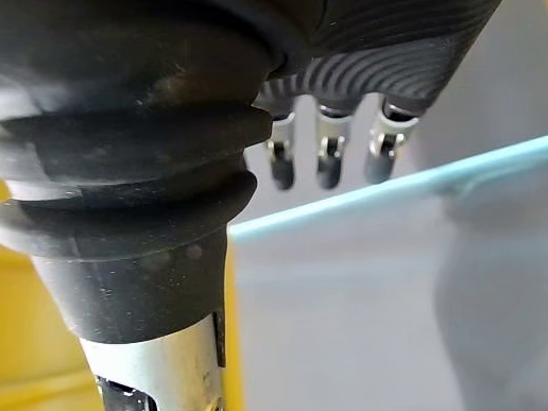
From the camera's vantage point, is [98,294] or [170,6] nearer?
[170,6]

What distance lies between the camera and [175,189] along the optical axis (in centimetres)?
6.2

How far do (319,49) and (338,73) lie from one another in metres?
0.018

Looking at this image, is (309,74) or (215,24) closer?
(215,24)

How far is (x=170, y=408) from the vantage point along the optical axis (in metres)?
0.082

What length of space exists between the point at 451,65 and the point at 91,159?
9.7 cm

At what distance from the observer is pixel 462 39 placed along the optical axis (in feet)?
0.273

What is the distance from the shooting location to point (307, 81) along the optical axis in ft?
0.328

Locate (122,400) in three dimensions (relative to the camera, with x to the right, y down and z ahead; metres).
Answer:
(-0.038, 0.050, 0.079)

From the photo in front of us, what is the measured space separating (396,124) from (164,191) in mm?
127

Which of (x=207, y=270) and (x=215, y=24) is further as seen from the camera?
(x=207, y=270)

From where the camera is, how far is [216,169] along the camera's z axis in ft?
0.220

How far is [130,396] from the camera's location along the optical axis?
7.9 cm

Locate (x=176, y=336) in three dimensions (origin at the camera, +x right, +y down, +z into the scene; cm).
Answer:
(-2.4, 3.3, 7.9)

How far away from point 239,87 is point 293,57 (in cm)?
1.4

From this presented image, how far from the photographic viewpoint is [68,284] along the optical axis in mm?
70

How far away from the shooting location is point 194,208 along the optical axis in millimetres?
65

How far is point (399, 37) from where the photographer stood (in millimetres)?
80

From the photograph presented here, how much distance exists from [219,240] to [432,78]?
0.078 meters

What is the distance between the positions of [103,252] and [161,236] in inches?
0.43

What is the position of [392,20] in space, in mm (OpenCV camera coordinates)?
(27, -42, 75)
